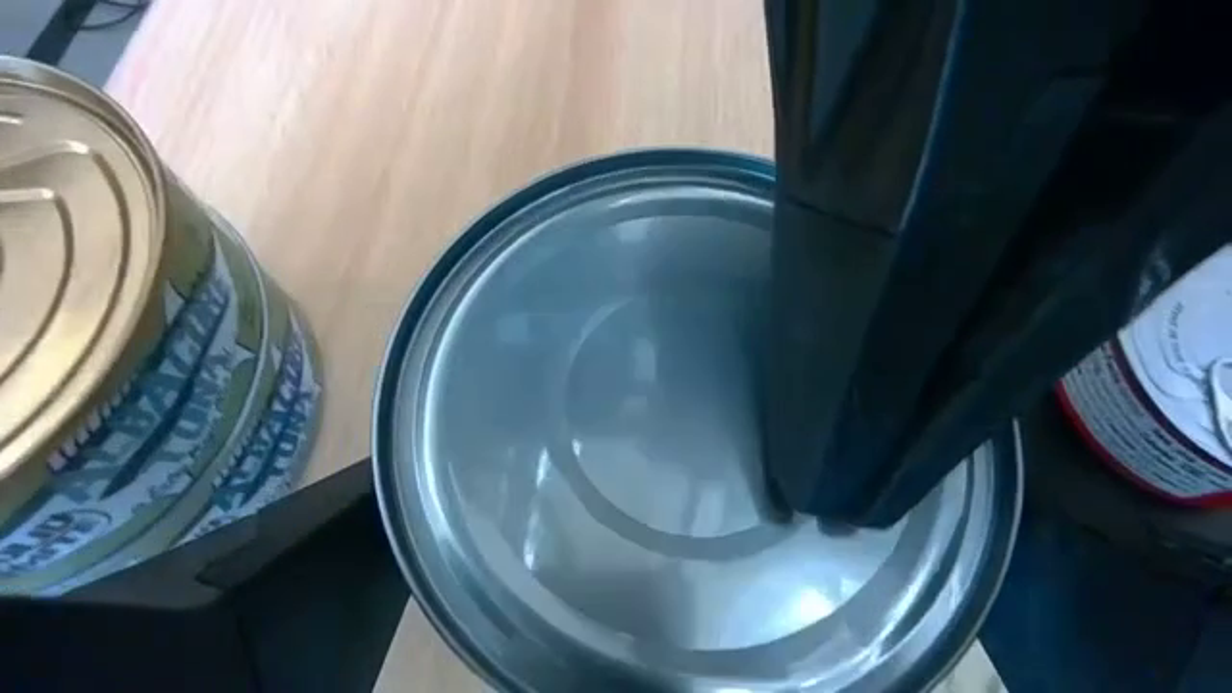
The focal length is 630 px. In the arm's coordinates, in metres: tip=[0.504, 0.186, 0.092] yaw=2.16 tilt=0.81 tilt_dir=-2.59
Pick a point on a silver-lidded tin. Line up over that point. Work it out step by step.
Silver-lidded tin: at (636, 480)
Spot straight below the gripper: (679, 461)
Offset right in the picture ~ -0.009 m
Offset up in the picture ~ -0.011 m
Picture right, in the arm's axes = (cos(yaw), sin(yaw)) = (cos(2.16), sin(2.16)) = (-0.556, 0.831)
Picture up, in the arm's axes = (-sin(yaw), cos(yaw)) = (-0.831, -0.556)
Move = offset right * picture right + offset up * picture up = -0.009 * (-0.556, 0.831) + (-0.011) * (-0.831, -0.556) = (0.014, -0.001) m
Target = tip + move = (0.504, 0.186) + (0.014, -0.001) = (0.518, 0.185) m
Length of the move = sqrt(0.014**2 + (-0.001)**2) = 0.014 m
Already lined up (within 0.02 m)? 0.014 < 0.02, so yes
